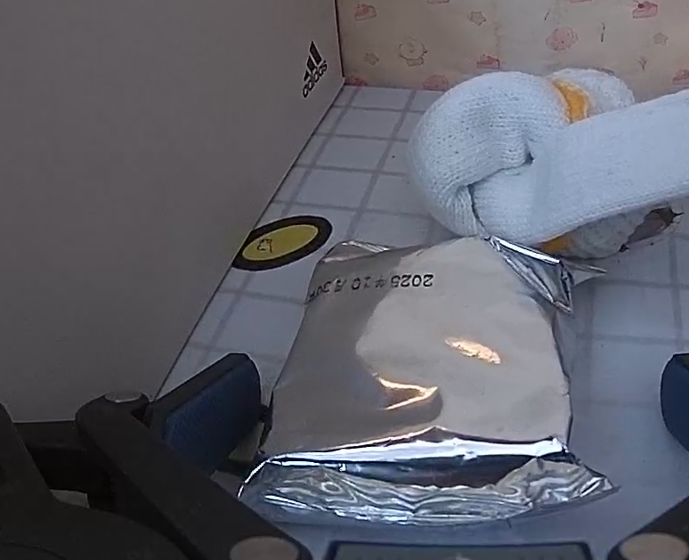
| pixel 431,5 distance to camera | 9.3 inches. |
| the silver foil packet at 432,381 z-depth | 5.0 inches. |
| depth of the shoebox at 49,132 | 4.6 inches. |
